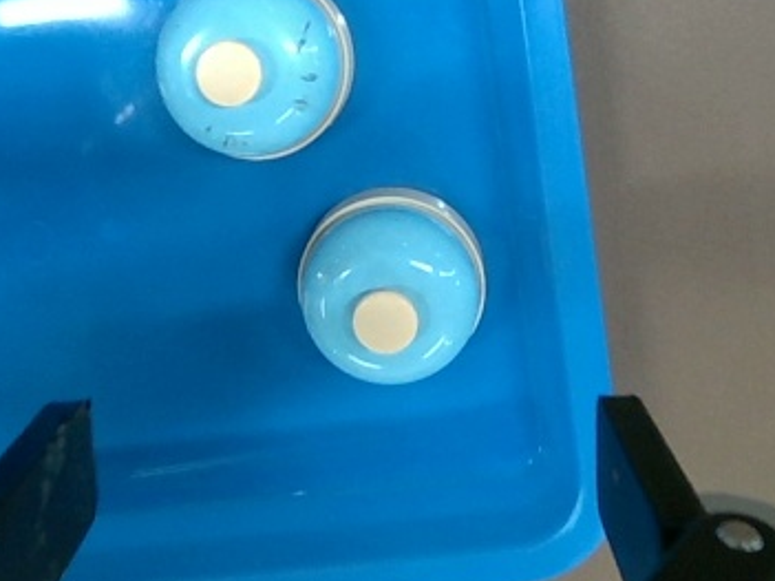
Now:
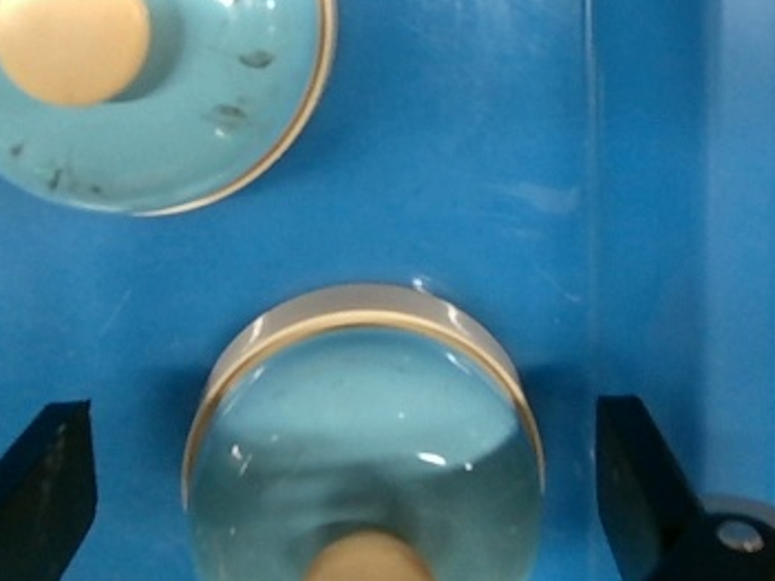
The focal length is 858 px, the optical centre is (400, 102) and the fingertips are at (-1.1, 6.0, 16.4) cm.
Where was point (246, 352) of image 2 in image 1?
[326, 221]
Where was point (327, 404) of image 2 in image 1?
[363, 237]
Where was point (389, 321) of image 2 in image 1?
[395, 202]
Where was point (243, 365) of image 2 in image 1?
[325, 227]
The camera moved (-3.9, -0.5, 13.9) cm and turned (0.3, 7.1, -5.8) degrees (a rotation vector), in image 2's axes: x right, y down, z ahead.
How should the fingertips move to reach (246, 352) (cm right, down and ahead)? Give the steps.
In image 1: (326, 221)
Lens distortion: small
With the camera's turn undone = (326, 221) rotated by (-0.3, -7.1, 5.8) degrees = (205, 214)
Disparity in y = 214 - 352 = -138 px
Pixels from centre = 214 - 102 = 112 px
Depth = (focal length * move down - pixels from centre * move ahead) / disparity = (858 * (-0.5) - 112 * 13.9) / (-138) = (-429 - 1556.8) / (-138) = -1985.8 / (-138) = 14.4 cm
Right of the camera = (x - centre x) * depth / focal length = (246 - 400) * 14.4 / 858 = -2.6 cm
Down from the camera = (y - centre y) * depth / focal length = (352 - 102) * 14.4 / 858 = 4.2 cm
From the fingertips = (right, down, depth) - fingertips = (-2.6, 4.2, 14.4) - (-1.1, 6.0, 16.4) = (-1.5, -1.8, -2.0) cm
Is that point where the fingertips would close? no
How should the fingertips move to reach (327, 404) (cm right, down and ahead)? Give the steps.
In image 1: (363, 237)
Lens distortion: small
With the camera's turn undone = (363, 237) rotated by (-0.3, -7.1, 5.8) degrees = (241, 234)
Disparity in y = 234 - 404 = -170 px
Pixels from centre = 234 - 102 = 132 px
Depth = (focal length * move down - pixels from centre * move ahead) / disparity = (858 * (-0.5) - 132 * 13.9) / (-170) = (-429 - 1834.8) / (-170) = -2263.8 / (-170) = 13.3 cm
Right of the camera = (x - centre x) * depth / focal length = (327 - 400) * 13.3 / 858 = -1.1 cm
Down from the camera = (y - centre y) * depth / focal length = (404 - 102) * 13.3 / 858 = 4.7 cm
From the fingertips = (right, down, depth) - fingertips = (-1.1, 4.7, 13.3) - (-1.1, 6.0, 16.4) = (0.0, -1.3, -3.1) cm
Is that point where the fingertips would close? maybe
